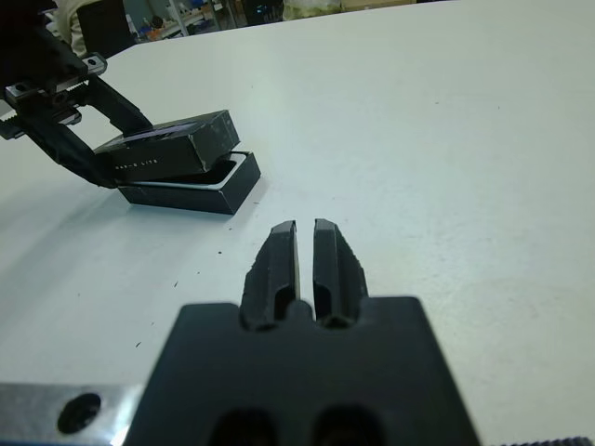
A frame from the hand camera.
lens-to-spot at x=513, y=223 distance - 15 centimeters
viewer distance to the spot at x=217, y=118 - 20 centimeters
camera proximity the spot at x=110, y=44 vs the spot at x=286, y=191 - the spot at x=286, y=191
